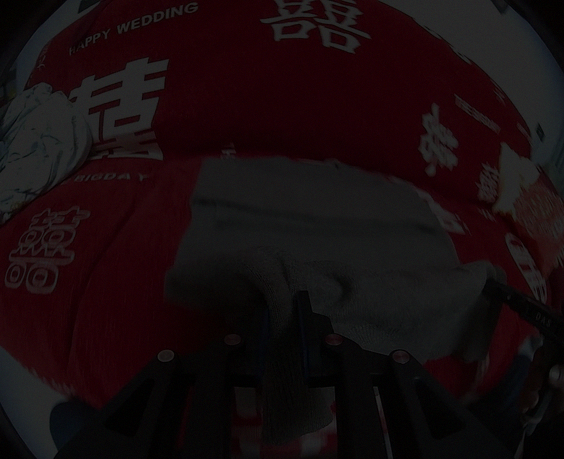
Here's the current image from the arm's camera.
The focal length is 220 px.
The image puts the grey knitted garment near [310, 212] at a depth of 29.0 cm.
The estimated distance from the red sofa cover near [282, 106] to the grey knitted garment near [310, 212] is 26.3 cm.
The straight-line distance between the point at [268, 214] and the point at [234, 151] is 27.7 cm.
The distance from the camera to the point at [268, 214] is 27.5 cm.
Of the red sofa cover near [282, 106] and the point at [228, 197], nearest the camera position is the point at [228, 197].
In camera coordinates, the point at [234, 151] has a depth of 46.7 cm.
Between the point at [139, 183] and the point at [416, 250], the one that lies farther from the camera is the point at [139, 183].
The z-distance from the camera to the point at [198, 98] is 36.6 cm.
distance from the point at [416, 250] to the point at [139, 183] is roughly 50.6 cm
